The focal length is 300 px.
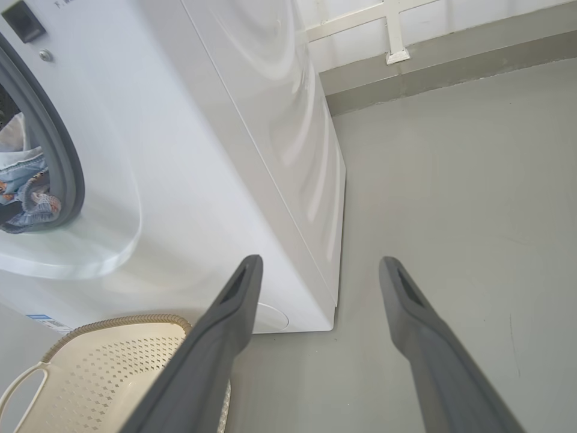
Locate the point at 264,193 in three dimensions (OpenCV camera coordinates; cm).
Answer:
(-2.1, -2.1, 26.8)

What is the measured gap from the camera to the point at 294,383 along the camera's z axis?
1.252ft

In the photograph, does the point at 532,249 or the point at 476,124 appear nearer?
the point at 532,249

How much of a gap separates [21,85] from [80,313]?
0.387m

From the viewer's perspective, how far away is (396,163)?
2.011ft

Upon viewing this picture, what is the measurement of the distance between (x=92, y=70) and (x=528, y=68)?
0.915 metres

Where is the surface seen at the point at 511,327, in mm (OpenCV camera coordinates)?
(261, 131, 319)

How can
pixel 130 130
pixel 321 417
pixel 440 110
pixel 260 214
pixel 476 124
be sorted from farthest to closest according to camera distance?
pixel 440 110, pixel 476 124, pixel 321 417, pixel 260 214, pixel 130 130

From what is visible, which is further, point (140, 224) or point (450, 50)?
point (450, 50)

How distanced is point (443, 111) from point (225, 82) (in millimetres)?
635

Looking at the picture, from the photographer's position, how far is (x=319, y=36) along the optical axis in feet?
2.596

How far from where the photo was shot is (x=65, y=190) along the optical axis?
298 mm

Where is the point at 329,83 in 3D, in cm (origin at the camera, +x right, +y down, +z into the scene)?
(12.3, -39.4, 85.7)

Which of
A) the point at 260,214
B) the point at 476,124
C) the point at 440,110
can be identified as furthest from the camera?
the point at 440,110

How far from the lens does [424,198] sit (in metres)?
0.515

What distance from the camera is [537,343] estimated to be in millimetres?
296

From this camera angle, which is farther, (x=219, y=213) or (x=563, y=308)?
(x=563, y=308)

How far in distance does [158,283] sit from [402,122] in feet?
2.109

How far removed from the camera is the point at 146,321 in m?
0.406

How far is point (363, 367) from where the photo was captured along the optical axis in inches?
14.11

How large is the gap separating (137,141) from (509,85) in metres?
0.808

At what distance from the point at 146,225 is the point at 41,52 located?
6.01 inches

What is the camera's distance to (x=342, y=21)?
0.765 m
